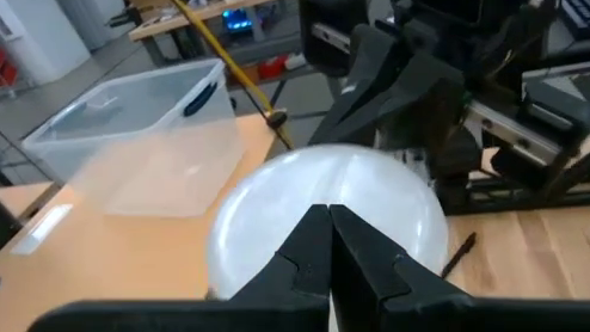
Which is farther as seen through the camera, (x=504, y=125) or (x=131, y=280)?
(x=131, y=280)

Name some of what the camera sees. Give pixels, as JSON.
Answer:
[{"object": "white frosted globe", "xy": [329, 183]}]

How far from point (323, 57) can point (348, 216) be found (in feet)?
0.718

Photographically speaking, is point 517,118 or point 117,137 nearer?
point 517,118

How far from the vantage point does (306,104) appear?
3031mm

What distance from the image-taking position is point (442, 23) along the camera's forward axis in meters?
0.230

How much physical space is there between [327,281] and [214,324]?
0.032m

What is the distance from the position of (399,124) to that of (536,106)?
0.070 metres

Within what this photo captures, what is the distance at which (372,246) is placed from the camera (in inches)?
3.09

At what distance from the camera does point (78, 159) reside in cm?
90.6

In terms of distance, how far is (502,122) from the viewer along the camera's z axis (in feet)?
0.698

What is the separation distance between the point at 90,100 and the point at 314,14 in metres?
1.019

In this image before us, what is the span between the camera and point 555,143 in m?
0.199

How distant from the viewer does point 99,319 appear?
3.5cm

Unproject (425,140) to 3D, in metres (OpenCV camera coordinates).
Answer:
(0.080, -0.016, 0.235)

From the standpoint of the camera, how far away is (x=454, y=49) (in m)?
0.229

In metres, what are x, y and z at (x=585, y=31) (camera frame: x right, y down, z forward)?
(0.766, -0.354, 0.998)

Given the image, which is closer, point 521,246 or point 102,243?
point 521,246
